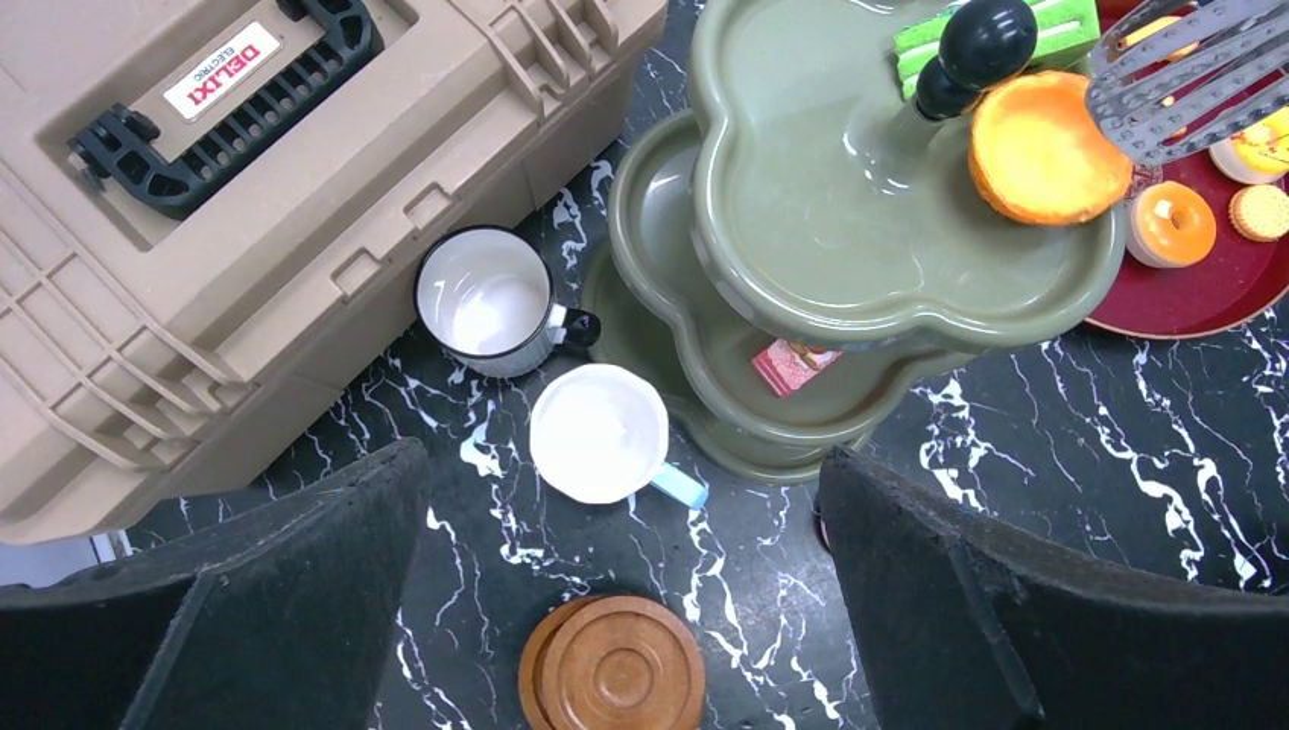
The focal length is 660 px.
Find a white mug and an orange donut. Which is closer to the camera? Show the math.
White mug: pixel (490, 312), depth ~ 45.9 cm
Orange donut: pixel (1174, 221), depth ~ 51.5 cm
Comparison: 45.9 < 51.5
Closer: white mug
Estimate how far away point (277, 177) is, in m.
0.296
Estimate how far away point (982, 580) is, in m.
0.081
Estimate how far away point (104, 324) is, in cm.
28.2
